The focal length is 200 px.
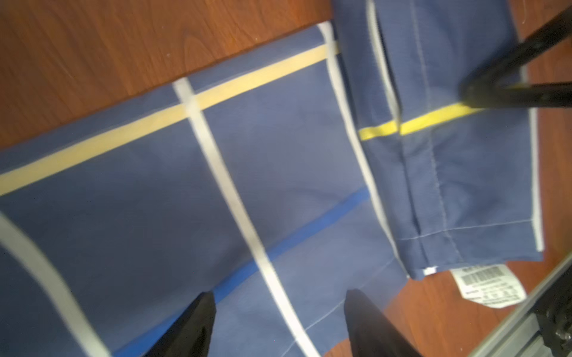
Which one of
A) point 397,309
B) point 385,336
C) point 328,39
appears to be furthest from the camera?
point 397,309

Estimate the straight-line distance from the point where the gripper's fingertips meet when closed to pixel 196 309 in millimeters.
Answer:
38

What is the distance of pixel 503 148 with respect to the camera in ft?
0.417

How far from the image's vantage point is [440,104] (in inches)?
5.32

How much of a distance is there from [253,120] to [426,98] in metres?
0.117

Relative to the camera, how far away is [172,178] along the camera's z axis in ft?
0.415

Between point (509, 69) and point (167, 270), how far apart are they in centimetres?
23.6

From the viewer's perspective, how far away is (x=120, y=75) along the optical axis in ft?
0.397

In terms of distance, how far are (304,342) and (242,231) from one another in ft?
0.314

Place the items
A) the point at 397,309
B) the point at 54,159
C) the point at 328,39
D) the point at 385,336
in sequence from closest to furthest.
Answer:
the point at 385,336 → the point at 54,159 → the point at 328,39 → the point at 397,309

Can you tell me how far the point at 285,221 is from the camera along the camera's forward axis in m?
0.146

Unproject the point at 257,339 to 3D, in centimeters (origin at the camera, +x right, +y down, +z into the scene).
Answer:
(-1.8, 10.7, 14.3)

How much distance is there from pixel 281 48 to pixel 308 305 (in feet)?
0.592

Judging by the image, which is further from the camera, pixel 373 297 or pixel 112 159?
pixel 373 297

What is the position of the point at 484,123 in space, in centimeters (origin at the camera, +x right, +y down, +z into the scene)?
(13.1, -3.5, 13.0)

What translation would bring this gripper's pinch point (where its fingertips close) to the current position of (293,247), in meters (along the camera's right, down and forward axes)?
(0.007, -0.004, 0.053)

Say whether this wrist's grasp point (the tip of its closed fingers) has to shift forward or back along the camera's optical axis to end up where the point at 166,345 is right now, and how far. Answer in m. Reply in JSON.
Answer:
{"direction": "back", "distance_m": 0.033}

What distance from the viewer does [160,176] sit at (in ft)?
0.409

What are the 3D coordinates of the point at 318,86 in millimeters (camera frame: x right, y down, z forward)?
(27, -66, 150)

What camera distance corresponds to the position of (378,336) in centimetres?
6.4

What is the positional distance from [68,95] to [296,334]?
0.681 feet

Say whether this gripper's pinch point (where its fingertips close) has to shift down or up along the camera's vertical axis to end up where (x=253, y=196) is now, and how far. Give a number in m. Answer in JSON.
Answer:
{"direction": "up", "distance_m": 0.040}

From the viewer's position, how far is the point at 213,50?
13.4 cm

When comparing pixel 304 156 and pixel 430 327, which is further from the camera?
pixel 430 327

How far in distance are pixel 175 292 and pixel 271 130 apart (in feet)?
0.389

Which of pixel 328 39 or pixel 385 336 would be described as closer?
pixel 385 336

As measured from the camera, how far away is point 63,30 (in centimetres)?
11.4
